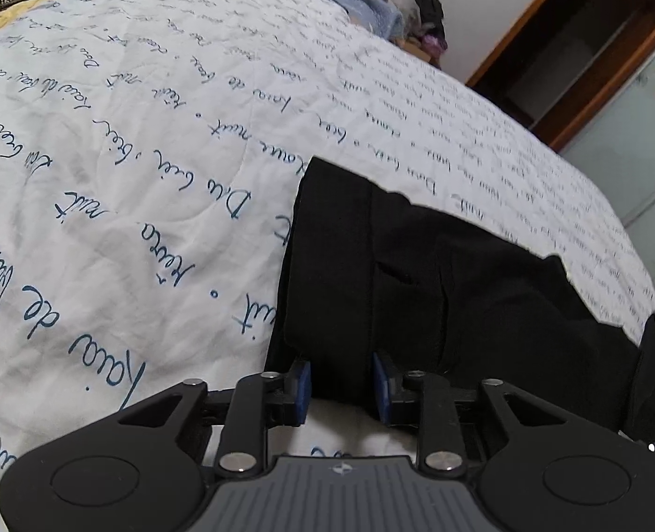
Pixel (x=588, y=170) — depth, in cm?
approx. 129.6 cm
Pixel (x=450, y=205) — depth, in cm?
approx. 32.9 cm
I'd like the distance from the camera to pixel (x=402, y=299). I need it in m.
approx. 0.181 m
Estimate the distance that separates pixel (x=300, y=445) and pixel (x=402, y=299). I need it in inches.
approx. 3.5 in
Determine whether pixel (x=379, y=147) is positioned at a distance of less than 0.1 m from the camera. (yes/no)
no
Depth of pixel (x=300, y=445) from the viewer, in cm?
approx. 14.5 cm
